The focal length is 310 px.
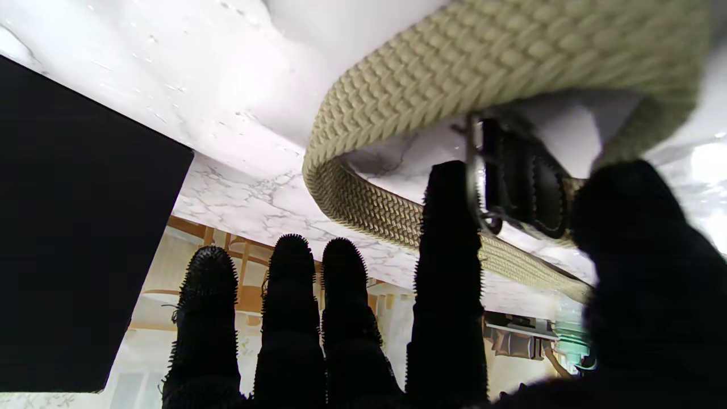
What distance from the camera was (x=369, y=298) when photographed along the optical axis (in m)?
1.12

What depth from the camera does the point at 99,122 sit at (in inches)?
6.52

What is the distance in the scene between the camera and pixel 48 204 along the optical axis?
15.0 cm

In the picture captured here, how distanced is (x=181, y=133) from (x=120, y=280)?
8.9cm

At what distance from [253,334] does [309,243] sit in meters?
0.37

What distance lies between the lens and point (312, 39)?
9.6 centimetres

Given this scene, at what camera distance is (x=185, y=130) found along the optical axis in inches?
6.99

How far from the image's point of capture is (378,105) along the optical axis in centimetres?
7.9

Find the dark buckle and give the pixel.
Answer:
[512,187]

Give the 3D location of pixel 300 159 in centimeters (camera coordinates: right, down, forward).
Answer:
(-3.3, -2.9, 18.4)

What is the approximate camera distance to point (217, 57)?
0.370 ft

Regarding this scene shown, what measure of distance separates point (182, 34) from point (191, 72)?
21 mm

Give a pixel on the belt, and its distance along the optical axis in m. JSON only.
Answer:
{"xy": [454, 62], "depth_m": 0.066}

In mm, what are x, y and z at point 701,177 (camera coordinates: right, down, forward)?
(137, -12, 120)

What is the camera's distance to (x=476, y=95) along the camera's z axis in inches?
2.50

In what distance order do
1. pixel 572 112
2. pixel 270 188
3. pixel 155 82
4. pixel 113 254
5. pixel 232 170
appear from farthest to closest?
pixel 270 188 > pixel 232 170 > pixel 113 254 > pixel 155 82 > pixel 572 112

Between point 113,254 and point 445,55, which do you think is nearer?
point 445,55

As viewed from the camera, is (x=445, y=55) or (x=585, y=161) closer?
(x=445, y=55)

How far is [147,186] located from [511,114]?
0.19 metres
